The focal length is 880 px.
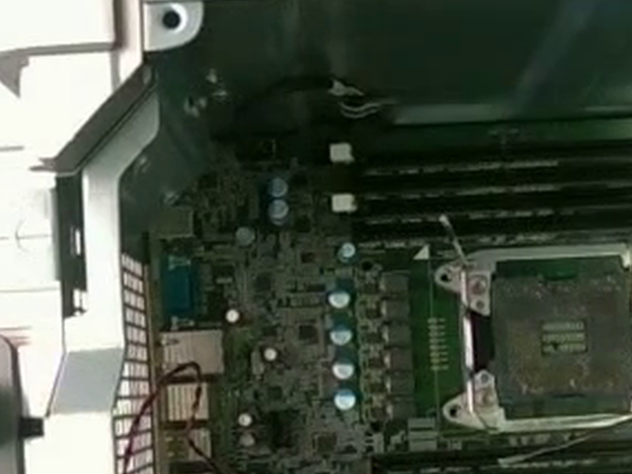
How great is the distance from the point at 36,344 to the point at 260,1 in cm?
21.4

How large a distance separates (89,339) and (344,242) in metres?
0.154

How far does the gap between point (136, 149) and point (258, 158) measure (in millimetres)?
135

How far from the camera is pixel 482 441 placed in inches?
13.82

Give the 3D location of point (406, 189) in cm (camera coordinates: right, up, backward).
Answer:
(3.8, 1.9, -36.7)

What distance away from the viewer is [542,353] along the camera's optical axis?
355 millimetres

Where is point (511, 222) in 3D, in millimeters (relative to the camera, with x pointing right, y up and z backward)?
(81, 6, -365)

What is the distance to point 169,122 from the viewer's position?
255 millimetres

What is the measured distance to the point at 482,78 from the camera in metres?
0.323

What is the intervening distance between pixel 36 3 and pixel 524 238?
0.214m

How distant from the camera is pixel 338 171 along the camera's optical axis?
0.362 metres

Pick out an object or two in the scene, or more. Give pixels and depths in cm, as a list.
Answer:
- socket (559, 337): 35.6 cm

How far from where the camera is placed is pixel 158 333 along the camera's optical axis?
33.4cm

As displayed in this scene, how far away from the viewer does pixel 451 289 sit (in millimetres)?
361

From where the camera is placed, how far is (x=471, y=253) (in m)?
0.363

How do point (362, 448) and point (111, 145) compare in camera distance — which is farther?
point (362, 448)

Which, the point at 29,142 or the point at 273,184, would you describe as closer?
the point at 29,142

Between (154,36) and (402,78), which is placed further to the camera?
(402,78)
